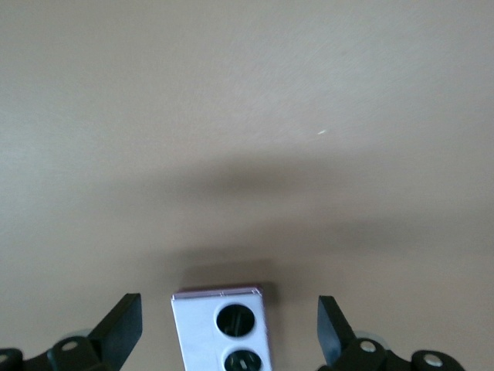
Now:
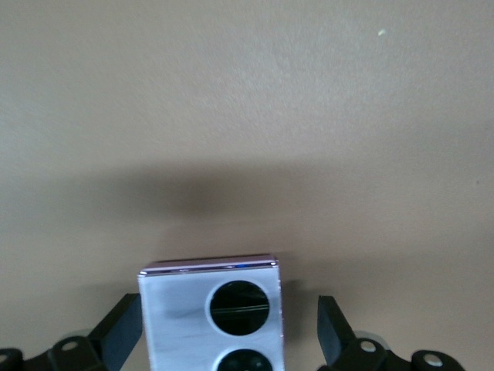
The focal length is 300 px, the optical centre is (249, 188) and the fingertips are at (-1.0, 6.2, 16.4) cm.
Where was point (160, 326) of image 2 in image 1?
[185, 333]
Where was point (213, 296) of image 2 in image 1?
[218, 314]
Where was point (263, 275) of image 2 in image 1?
[251, 300]
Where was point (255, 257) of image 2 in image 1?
[247, 287]
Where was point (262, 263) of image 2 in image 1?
[250, 292]
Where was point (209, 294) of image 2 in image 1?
[215, 312]
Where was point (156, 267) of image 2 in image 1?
[181, 293]
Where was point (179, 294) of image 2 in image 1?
[196, 312]
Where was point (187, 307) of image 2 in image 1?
[201, 320]
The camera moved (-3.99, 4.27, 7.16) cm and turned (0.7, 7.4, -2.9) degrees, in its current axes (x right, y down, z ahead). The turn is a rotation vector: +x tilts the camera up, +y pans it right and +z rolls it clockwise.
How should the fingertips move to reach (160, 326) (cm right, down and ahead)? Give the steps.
In image 1: (185, 333)
Lens distortion: small
Without the rotation = (185, 333) rotated by (-0.7, -7.4, 2.9) degrees = (135, 339)
Parallax in x = 135 - 160 = -25 px
Pixels from centre = 135 - 249 = -114 px
Depth = (focal length · move right - pixels from centre · move ahead) / parallax = (300 · (-3.99) - (-114) · 7.16) / (-25) = (-1197 - (-816.24)) / (-25) = -380.76 / (-25) = 15.2 cm
Right of the camera = (x - centre x) · depth / focal length = (160 - 249) · 15.2 / 300 = -4.5 cm
Down from the camera = (y - centre y) · depth / focal length = (326 - 188) · 15.2 / 300 = 7.0 cm
From the fingertips = (right, down, depth) - fingertips = (-4.5, 7.0, 15.2) - (-1.0, 6.2, 16.4) = (-3.5, 0.8, -1.2) cm
Between the fingers? maybe
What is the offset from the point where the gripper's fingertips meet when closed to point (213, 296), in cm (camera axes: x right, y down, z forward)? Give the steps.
In image 1: (218, 314)
Lens distortion: small
Without the rotation = (218, 314) rotated by (-0.7, -7.4, 2.9) degrees = (171, 319)
Parallax in x = 171 - 213 = -42 px
Pixels from centre = 171 - 249 = -78 px
Depth = (focal length · move right - pixels from centre · move ahead) / parallax = (300 · (-3.99) - (-78) · 7.16) / (-42) = (-1197 - (-558.48)) / (-42) = -638.52 / (-42) = 15.2 cm
Right of the camera = (x - centre x) · depth / focal length = (213 - 249) · 15.2 / 300 = -1.8 cm
Down from the camera = (y - centre y) · depth / focal length = (296 - 188) · 15.2 / 300 = 5.5 cm
From the fingertips = (right, down, depth) - fingertips = (-1.8, 5.5, 15.2) - (-1.0, 6.2, 16.4) = (-0.8, -0.7, -1.2) cm
Between the fingers? yes
